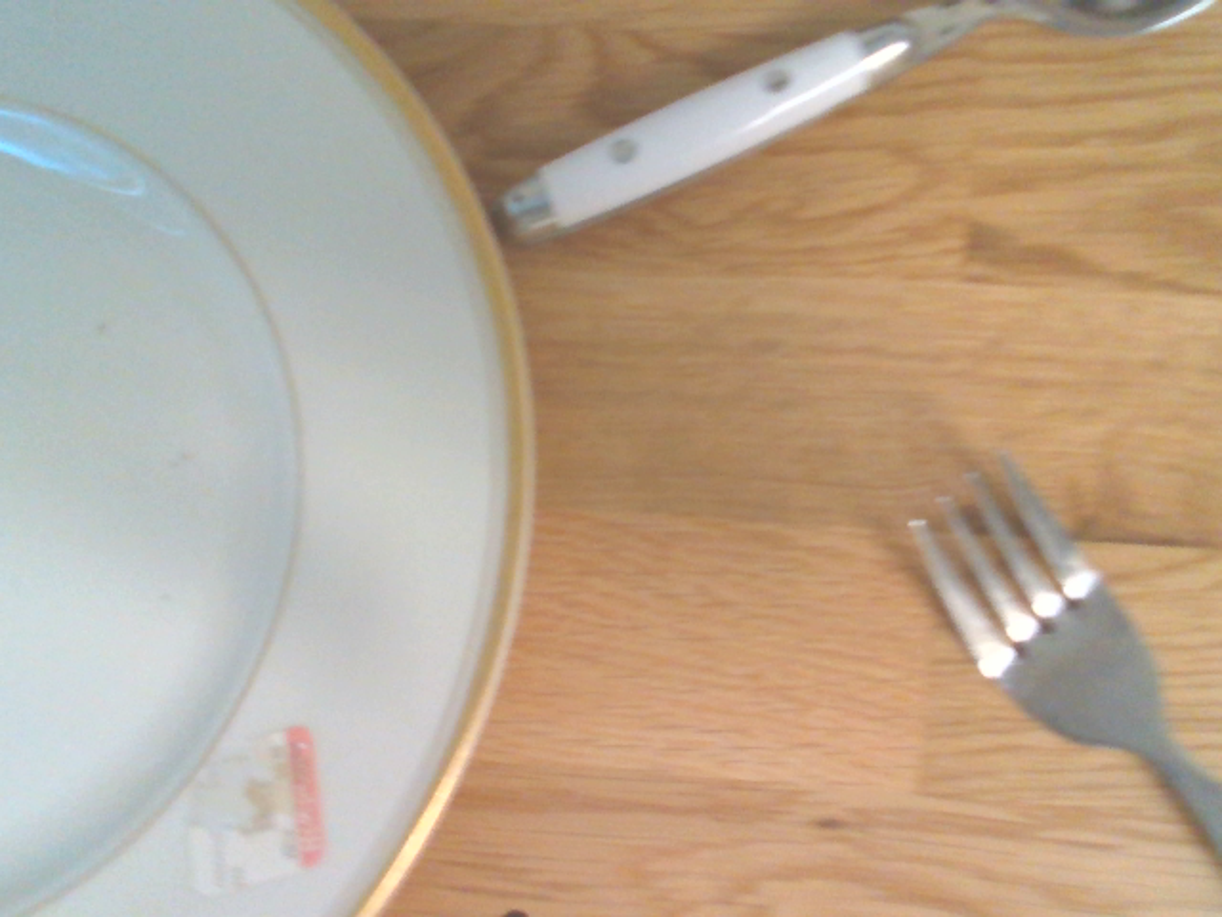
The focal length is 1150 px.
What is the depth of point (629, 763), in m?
0.22
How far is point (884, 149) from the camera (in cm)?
23.6
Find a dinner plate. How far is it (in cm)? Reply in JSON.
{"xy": [264, 402], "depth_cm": 22.8}
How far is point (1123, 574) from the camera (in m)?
0.22
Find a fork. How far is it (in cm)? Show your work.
Position in the image: (1066, 654)
Opposite edges: (1024, 709), (1139, 637)
Span in pixels = √((1139 − 1024)² + (709 − 637)²) = 136 px
Actual span ≈ 2.6 cm
Depth = focal length × actual span ÷ span in pixels = 1150 × 2.6 ÷ 136 = 22.0 cm
